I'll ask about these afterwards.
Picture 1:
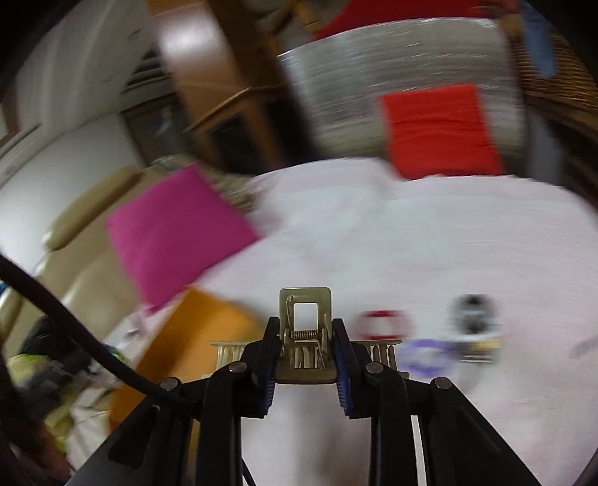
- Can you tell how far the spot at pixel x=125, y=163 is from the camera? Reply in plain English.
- Around 118.0 in.
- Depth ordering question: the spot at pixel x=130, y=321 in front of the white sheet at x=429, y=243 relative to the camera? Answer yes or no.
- No
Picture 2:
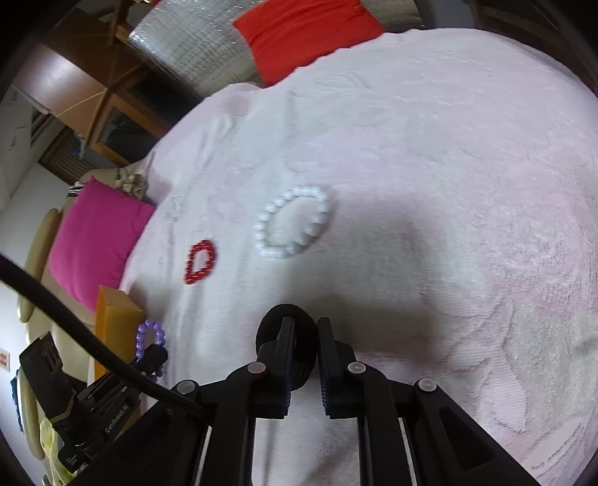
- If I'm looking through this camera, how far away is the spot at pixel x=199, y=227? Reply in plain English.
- The camera is 10.8 in from the spot at pixel x=199, y=227.
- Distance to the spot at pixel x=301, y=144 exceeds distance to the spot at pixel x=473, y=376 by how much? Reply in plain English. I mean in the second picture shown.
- Close to 5.4 in.
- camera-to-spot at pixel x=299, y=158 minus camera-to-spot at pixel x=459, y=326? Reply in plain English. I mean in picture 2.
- By about 4.5 in.
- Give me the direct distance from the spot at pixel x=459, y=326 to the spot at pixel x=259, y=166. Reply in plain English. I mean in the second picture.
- 9.6 in
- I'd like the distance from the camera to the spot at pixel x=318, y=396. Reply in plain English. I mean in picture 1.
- Looks like 9.2 in.
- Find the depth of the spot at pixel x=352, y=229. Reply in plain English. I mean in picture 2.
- The depth is 5.8 in.
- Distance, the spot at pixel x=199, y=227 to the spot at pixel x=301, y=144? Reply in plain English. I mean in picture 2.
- approx 6.5 in
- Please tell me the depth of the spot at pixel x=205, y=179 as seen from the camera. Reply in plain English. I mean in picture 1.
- Approximately 25.6 in.
